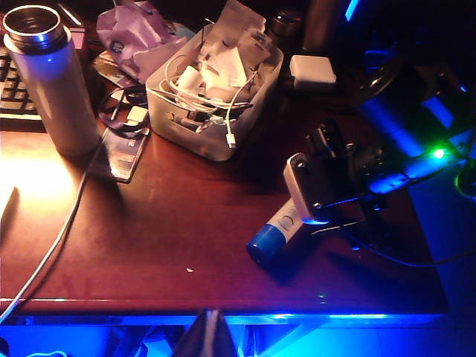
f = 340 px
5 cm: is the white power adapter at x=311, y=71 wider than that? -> Yes.
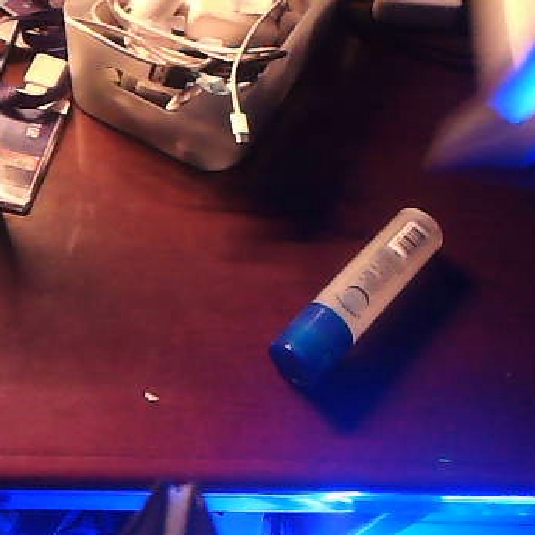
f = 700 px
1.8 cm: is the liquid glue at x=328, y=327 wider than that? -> Yes.
